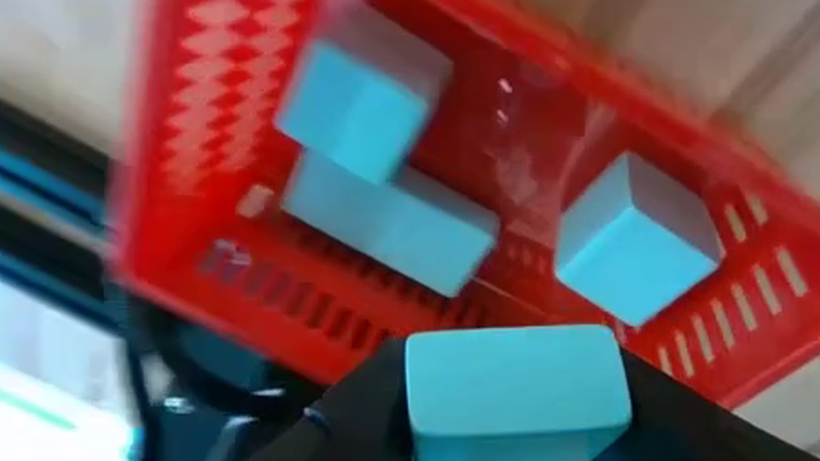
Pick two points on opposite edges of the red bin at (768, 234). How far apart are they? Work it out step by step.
Actual size ≈ 14.9 cm
Edges: (145, 52), (788, 373)
Size in pixels = √((788 − 145)² + (373 − 52)²) = 719 px
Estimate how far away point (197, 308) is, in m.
0.166
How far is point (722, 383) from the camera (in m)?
0.139
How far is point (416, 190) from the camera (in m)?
0.173
